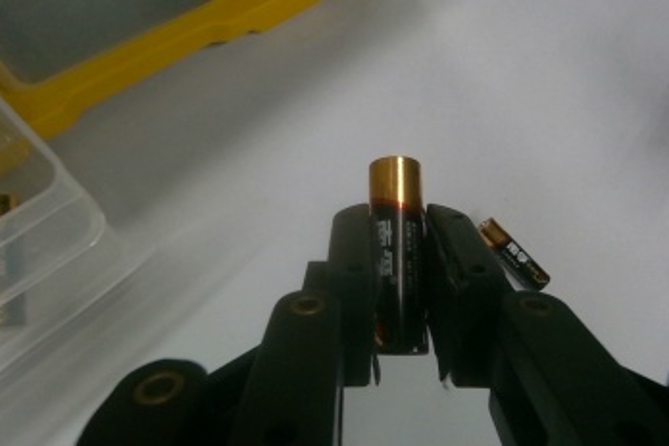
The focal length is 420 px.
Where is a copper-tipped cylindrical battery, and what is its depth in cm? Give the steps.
Location: (395, 189)
Endpoints: (394, 156), (402, 352)
Span in the image = sqrt((402 - 394)**2 + (352 - 156)**2) = 196 px
Actual span ~ 4.2 cm
Distance from the camera = focal length * actual span / span in the image = 420 * 4.2 / 196 = 9.0 cm
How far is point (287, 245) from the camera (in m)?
0.214
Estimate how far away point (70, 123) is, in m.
0.190
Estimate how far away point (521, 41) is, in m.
0.312
